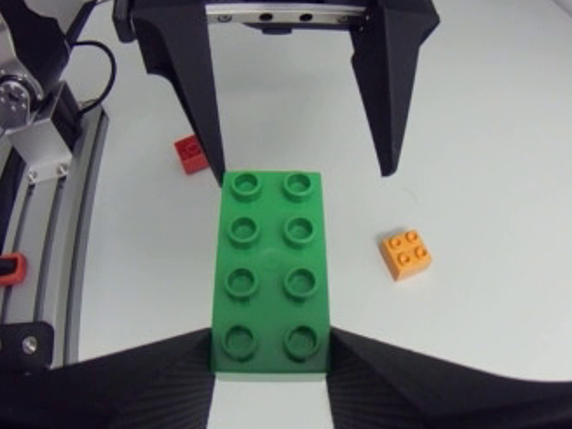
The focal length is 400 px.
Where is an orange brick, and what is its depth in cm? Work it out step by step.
Location: (405, 251)
Opposite edges: (385, 262), (424, 245)
Span in the image = sqrt((424 - 385)^2 + (262 - 245)^2) = 43 px
Real span: about 3.4 cm
Distance from the camera = focal length * real span / span in the image = 400 * 3.4 / 43 = 31.6 cm
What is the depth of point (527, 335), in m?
0.28
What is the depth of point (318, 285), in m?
0.11
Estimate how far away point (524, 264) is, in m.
0.31
